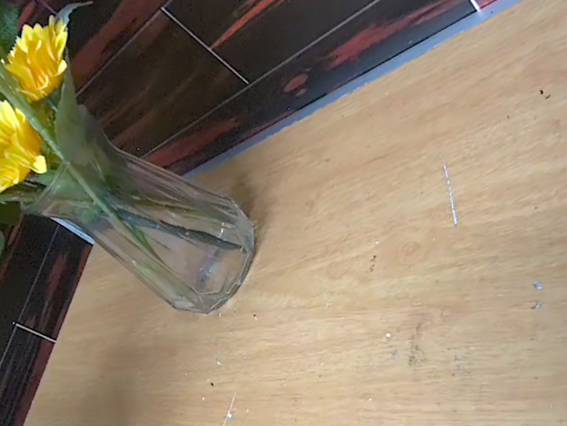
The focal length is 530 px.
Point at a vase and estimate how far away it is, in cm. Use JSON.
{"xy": [177, 230], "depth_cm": 44.4}
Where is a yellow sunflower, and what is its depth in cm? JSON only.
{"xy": [9, 148], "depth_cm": 37.5}
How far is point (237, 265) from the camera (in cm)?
47.3
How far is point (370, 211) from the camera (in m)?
0.399
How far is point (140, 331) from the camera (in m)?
0.585
